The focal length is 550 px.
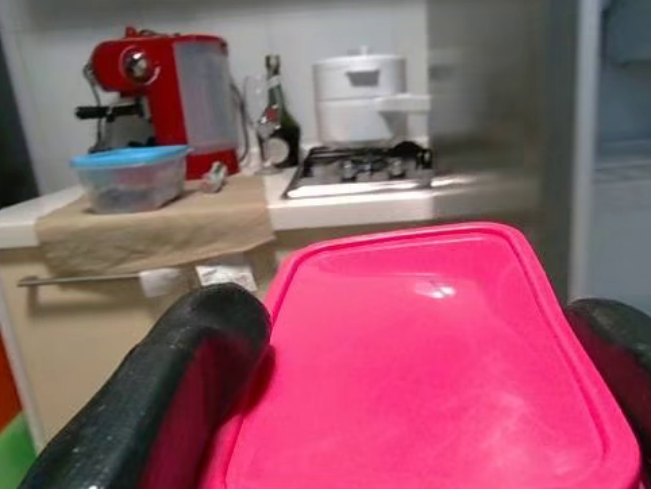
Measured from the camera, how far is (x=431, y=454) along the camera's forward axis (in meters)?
0.07

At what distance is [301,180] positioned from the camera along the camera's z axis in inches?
35.73

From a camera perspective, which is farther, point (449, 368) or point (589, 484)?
point (449, 368)

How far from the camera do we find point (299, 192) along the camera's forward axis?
83.8 centimetres

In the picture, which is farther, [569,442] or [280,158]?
[280,158]

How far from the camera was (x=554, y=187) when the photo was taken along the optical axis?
1.129 feet

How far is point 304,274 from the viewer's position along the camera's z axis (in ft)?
0.43

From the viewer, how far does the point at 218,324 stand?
0.09m

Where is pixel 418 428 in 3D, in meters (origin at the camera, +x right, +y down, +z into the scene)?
(0.013, 0.026, 0.076)

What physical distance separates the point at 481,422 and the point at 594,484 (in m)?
0.02

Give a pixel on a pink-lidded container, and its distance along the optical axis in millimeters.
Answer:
(424, 380), 86 millimeters

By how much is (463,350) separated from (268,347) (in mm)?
35

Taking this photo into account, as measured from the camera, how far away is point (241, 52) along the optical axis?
1.22 m

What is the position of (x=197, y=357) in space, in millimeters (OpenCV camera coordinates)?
(-18, 16, 77)

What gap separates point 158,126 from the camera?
1.06m

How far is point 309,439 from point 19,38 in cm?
139.8

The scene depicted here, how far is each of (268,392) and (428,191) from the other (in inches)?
28.82

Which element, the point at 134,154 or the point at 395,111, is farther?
the point at 395,111
